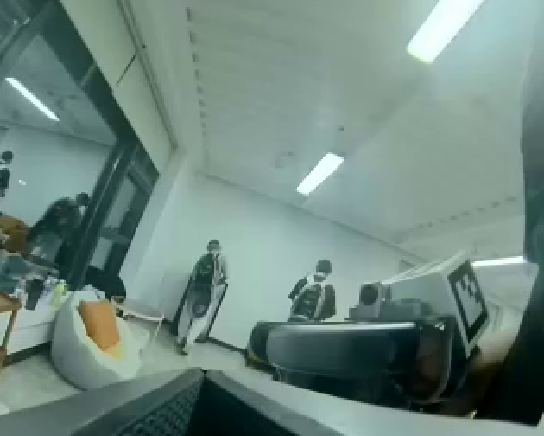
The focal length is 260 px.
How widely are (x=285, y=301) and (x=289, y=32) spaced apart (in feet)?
12.321

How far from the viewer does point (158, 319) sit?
7.589 ft

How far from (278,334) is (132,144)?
289.5 cm

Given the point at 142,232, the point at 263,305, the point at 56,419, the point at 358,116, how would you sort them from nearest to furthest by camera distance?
the point at 56,419, the point at 358,116, the point at 142,232, the point at 263,305

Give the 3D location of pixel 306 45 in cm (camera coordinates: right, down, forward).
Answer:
(33.0, -136.1, 197.1)

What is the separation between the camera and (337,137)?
9.693 ft

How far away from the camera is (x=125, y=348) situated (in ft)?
5.539

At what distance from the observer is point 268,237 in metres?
4.523

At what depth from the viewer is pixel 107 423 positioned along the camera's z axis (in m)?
0.047

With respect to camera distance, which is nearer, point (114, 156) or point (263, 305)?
point (114, 156)

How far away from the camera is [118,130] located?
2417 mm

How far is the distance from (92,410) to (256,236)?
14.560 ft

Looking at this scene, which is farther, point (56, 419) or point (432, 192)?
point (432, 192)

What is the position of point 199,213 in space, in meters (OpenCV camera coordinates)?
(-1.214, -0.087, 4.308)

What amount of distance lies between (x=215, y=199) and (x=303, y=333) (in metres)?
4.434

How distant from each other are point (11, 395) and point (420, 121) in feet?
12.106

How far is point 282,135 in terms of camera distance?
3.231m

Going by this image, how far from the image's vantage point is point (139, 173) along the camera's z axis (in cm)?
278.6

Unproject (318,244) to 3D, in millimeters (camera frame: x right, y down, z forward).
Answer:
(831, 465, 4728)

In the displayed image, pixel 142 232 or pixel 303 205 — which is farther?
pixel 303 205

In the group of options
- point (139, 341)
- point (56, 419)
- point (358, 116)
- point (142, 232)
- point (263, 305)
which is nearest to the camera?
point (56, 419)

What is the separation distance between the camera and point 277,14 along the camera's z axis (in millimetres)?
1753

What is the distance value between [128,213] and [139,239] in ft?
1.245
